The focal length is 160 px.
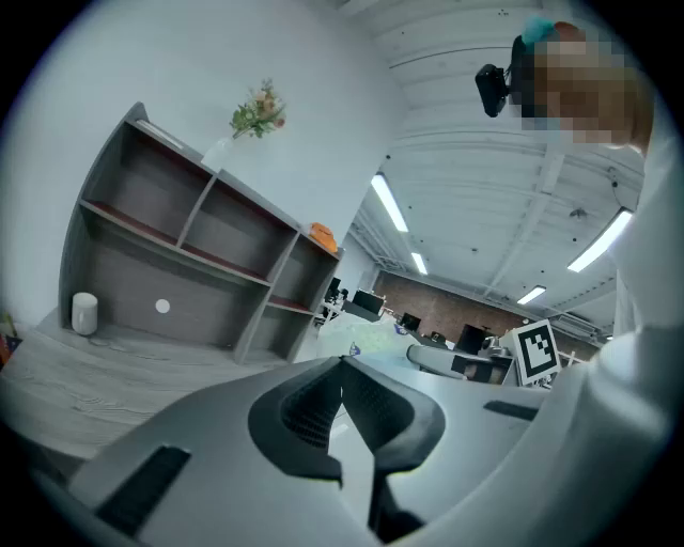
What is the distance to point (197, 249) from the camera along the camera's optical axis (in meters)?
0.409

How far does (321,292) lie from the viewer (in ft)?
2.457

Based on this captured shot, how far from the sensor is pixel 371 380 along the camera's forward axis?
77mm

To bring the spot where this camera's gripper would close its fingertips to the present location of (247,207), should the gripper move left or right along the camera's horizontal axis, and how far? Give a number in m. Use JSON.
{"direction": "left", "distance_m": 0.353}

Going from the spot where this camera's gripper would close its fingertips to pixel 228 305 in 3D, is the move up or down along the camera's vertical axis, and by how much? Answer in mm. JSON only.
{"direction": "down", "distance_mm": 70}

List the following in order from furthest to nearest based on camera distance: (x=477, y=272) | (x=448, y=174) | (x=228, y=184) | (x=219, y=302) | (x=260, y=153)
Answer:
(x=477, y=272) > (x=448, y=174) > (x=219, y=302) > (x=260, y=153) > (x=228, y=184)

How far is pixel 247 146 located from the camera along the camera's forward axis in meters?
0.427

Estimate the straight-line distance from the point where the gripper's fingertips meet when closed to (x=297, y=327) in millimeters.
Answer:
713

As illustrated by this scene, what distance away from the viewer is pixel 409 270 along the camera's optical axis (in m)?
4.999

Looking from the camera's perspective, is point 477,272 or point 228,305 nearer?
point 228,305

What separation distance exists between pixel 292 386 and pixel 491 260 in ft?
13.205

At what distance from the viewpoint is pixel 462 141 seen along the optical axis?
1.137 meters

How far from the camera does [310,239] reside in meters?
0.606

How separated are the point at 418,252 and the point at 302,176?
376.6 centimetres

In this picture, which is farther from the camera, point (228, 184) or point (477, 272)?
point (477, 272)

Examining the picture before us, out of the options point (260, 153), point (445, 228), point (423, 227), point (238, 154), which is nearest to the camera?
point (238, 154)

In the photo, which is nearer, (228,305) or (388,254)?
(228,305)

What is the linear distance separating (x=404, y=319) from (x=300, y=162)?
492.2cm

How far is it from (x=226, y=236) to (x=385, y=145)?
3.805 feet

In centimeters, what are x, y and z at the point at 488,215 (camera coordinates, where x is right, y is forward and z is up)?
(212.4, 179.6, 85.4)

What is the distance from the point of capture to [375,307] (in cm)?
287.6

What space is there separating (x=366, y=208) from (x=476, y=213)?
1.977m

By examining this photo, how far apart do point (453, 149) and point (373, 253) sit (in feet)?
11.319

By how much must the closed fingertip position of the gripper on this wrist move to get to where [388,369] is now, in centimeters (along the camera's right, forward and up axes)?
(2.0, -2.0, -0.6)

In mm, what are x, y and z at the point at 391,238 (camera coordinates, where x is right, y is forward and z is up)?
(1217, 3881, 876)

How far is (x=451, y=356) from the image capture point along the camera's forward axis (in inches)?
6.34

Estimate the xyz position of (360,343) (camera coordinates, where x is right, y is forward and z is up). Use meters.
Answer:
(0.023, 0.194, -0.088)
